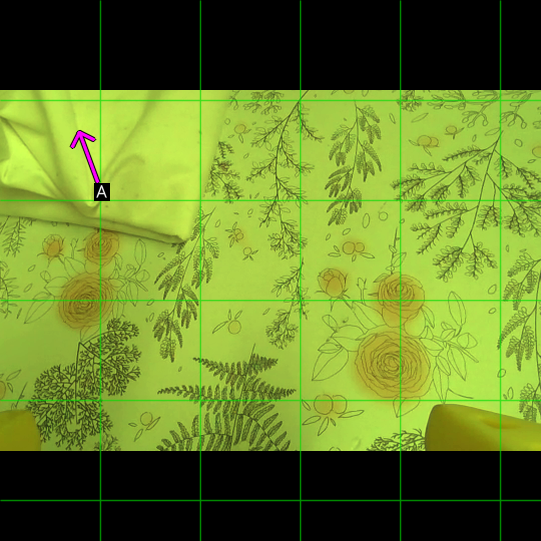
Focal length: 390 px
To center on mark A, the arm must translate left.
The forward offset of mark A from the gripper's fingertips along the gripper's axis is 23 cm.
